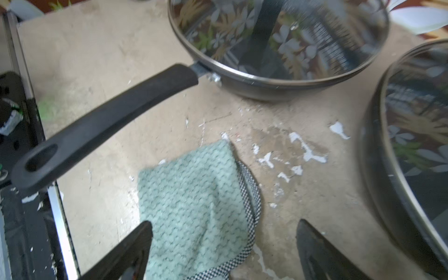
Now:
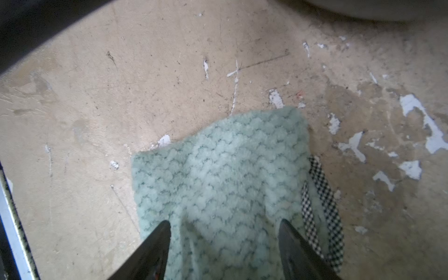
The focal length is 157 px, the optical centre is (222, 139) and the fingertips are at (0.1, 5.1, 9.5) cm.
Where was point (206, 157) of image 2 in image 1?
[183, 170]
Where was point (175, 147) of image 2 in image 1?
[164, 166]
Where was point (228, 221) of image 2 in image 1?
[194, 198]
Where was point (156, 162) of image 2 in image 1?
[153, 174]
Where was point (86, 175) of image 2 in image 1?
[113, 186]
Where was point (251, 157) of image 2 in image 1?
[204, 166]
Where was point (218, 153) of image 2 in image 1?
[190, 167]
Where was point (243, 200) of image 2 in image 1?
[201, 187]
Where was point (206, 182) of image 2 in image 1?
[183, 181]
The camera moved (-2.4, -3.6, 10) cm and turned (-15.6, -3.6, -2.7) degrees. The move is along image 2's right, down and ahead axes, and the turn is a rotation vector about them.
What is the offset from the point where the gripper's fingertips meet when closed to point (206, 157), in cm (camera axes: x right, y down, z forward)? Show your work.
In image 1: (183, 170)
Lens distortion: small, but non-square pixels can throw off triangulation
Depth ≈ 11.6 cm
Right of the camera = (x - centre x) · depth / focal length = (206 - 222) · 11.6 / 157 = -1.2 cm
Down from the camera = (y - centre y) · depth / focal length = (157 - 139) · 11.6 / 157 = 1.3 cm
From the fingertips = (right, down, depth) - fingertips = (-1.2, 1.3, 11.6) - (0.1, 5.1, 9.5) = (-1.3, -3.8, 2.1) cm
Is that point where the fingertips would close? no
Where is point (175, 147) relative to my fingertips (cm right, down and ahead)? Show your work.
In image 1: (164, 166)
Lens distortion: small, but non-square pixels can throw off triangulation
Depth ≈ 12.1 cm
Right of the camera = (x - centre x) · depth / focal length = (175 - 222) · 12.1 / 157 = -3.6 cm
Down from the camera = (y - centre y) · depth / focal length = (147 - 139) · 12.1 / 157 = 0.6 cm
From the fingertips = (right, down, depth) - fingertips = (-3.6, 0.6, 12.1) - (0.1, 5.1, 9.5) = (-3.7, -4.5, 2.6) cm
Is that point where the fingertips would close? no
